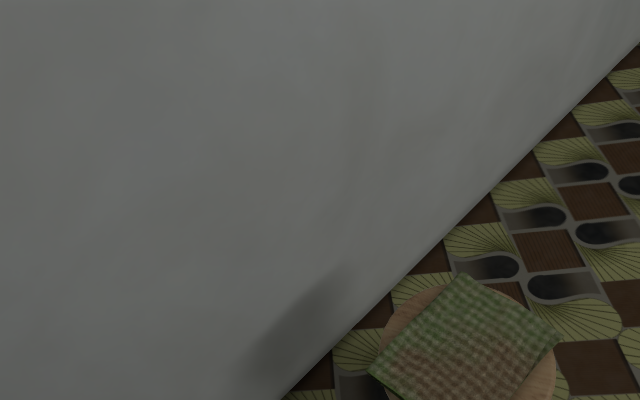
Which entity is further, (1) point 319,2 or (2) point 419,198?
(2) point 419,198

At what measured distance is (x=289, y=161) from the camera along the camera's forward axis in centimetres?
96.9

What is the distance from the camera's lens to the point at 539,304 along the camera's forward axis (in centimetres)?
139.7

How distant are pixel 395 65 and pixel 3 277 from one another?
0.78 metres

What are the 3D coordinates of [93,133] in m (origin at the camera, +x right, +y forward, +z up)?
(-0.298, 0.684, 0.087)

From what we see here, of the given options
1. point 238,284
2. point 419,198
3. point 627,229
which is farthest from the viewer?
point 627,229

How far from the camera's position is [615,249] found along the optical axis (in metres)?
1.46

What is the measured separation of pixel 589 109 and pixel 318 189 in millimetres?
1271

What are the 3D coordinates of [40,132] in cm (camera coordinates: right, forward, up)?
(-34.2, 63.8, 8.3)

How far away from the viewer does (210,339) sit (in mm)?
1050

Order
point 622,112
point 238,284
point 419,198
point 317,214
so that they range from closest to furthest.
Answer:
point 238,284 → point 317,214 → point 419,198 → point 622,112

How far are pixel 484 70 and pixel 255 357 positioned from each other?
895 millimetres

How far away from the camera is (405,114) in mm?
1159

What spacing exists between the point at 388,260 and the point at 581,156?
792mm

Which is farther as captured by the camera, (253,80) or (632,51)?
(632,51)

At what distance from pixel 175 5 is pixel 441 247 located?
113.2 centimetres

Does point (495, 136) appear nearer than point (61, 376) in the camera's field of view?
No

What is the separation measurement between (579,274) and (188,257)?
1085mm

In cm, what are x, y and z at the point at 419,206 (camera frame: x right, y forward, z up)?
(26.9, 140.5, -1.8)

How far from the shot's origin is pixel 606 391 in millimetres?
1220

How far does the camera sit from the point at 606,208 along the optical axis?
155.6 cm

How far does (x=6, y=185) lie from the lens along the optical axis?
2.095 feet

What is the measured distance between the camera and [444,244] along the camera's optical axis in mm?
1587
